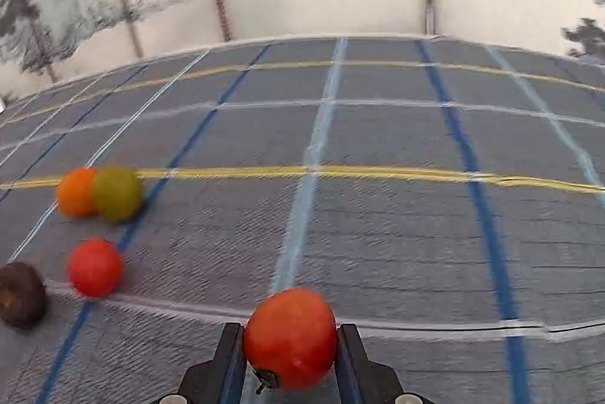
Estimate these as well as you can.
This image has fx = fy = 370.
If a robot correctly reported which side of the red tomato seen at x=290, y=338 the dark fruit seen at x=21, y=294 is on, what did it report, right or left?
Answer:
Left.
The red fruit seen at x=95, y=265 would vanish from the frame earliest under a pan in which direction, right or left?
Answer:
Right.
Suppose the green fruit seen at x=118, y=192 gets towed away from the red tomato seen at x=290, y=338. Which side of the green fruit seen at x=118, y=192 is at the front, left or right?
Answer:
Left.
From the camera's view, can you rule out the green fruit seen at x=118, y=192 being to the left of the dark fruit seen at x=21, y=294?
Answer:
Yes.
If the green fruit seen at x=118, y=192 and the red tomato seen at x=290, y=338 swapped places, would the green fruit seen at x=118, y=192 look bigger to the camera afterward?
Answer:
Yes.
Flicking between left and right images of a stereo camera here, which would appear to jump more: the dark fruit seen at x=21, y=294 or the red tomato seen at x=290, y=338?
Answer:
The red tomato.
